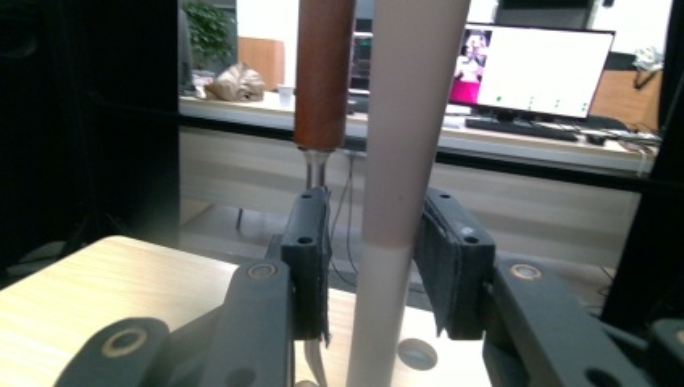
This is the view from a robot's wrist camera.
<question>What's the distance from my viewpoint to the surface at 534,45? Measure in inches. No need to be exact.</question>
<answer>58 in</answer>
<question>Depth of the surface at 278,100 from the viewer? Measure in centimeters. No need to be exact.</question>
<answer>170 cm</answer>
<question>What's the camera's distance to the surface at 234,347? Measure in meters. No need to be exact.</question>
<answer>0.05 m</answer>
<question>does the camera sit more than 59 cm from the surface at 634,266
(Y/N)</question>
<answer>Y</answer>
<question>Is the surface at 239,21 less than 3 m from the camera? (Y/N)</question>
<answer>N</answer>
